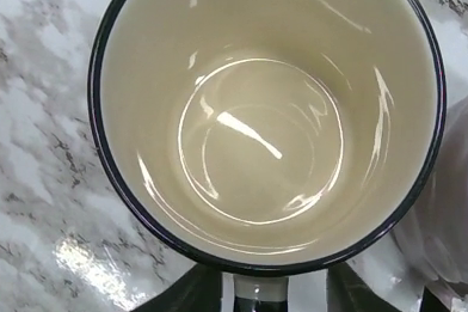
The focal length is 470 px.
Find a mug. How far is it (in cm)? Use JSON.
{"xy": [268, 103], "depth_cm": 16.2}
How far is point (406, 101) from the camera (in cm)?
12.7
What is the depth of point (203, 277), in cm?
12.4
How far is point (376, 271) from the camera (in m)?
0.20
